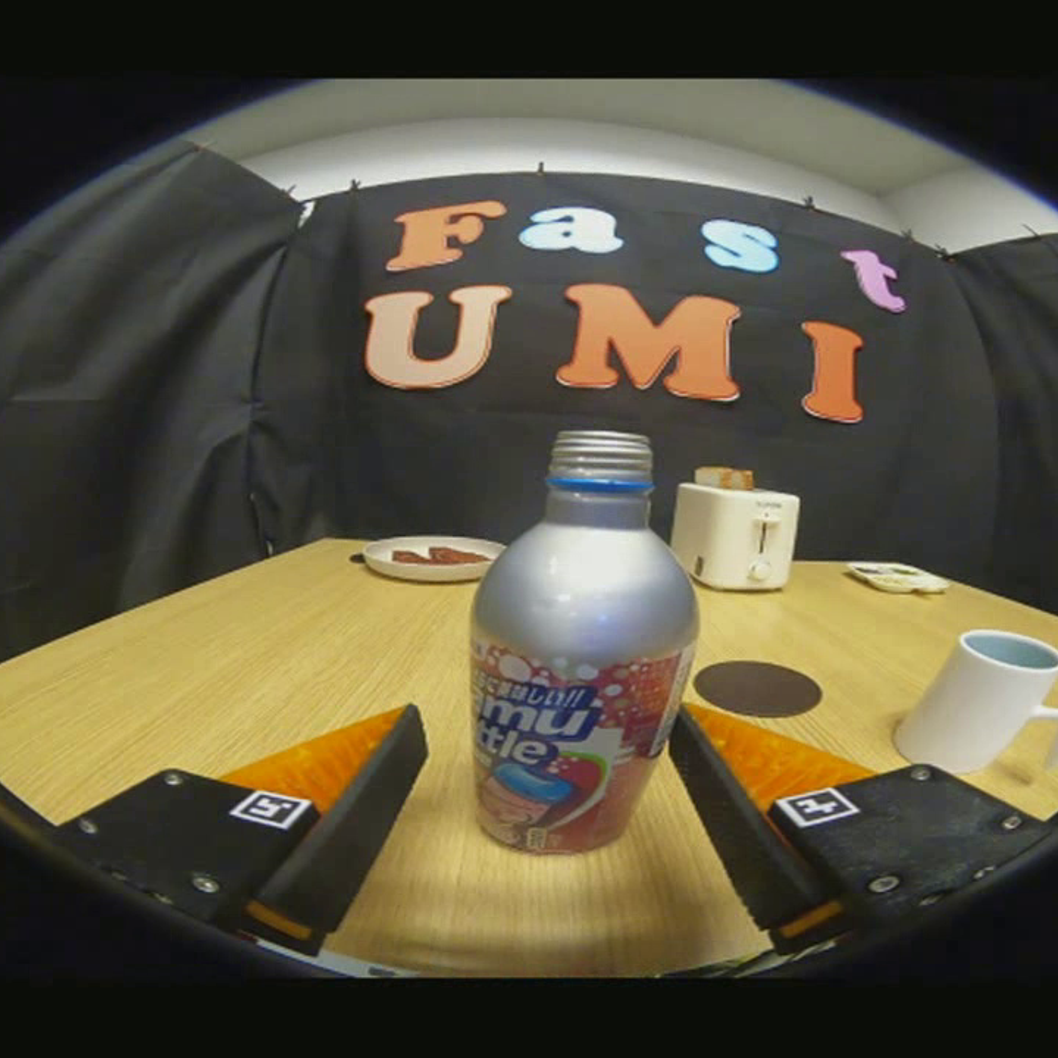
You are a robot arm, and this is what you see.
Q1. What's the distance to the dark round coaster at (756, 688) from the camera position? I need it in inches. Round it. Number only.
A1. 12

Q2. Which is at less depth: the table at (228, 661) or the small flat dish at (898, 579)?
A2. table

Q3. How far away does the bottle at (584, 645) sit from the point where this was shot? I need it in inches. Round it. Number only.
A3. 5

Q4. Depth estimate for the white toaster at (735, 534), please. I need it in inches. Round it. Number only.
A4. 22

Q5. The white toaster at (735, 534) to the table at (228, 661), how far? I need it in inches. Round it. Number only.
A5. 22

